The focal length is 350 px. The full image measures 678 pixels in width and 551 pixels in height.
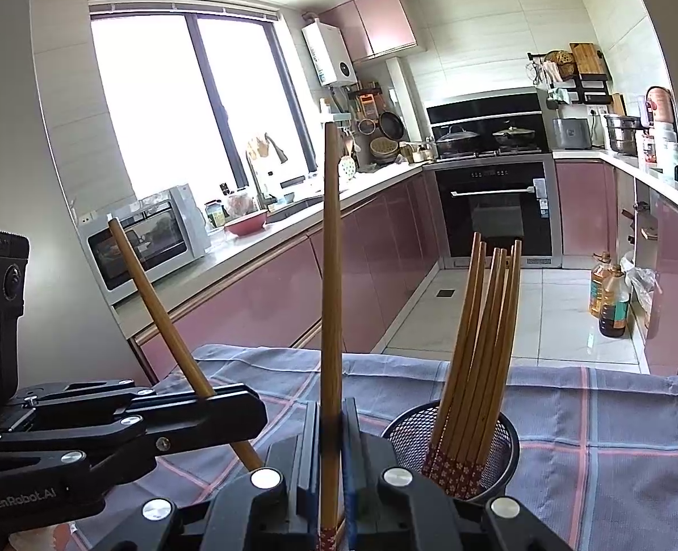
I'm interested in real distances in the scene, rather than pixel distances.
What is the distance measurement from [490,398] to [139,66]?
1919mm

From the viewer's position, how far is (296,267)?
1185mm

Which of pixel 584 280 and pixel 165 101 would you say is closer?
pixel 165 101

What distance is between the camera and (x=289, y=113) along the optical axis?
2.287m

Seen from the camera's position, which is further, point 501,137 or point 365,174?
point 365,174

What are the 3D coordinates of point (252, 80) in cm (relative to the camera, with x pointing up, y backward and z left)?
(129.9, -198.2, 54.2)

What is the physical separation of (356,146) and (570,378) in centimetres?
246.0

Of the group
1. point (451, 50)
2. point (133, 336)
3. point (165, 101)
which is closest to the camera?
point (133, 336)

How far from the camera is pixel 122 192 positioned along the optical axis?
1178 millimetres

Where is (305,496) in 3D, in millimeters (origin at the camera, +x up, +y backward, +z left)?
(-51, -69, 8)

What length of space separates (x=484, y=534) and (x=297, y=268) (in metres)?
1.146

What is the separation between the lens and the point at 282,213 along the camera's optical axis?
162.6cm

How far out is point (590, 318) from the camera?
4.842 feet

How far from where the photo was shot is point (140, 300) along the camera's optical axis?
828 mm

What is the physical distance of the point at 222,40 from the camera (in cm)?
176.3

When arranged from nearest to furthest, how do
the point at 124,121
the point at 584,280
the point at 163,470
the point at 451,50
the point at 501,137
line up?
the point at 163,470
the point at 124,121
the point at 584,280
the point at 501,137
the point at 451,50

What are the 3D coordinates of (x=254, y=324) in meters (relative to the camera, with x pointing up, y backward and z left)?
(-0.141, -1.006, 0.250)

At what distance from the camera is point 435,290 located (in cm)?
224.0

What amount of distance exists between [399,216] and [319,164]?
801 mm

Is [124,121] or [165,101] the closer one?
[124,121]

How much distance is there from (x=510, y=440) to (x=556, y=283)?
7.017ft

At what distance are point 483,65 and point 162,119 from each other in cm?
226.1

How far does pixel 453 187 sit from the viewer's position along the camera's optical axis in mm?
2219
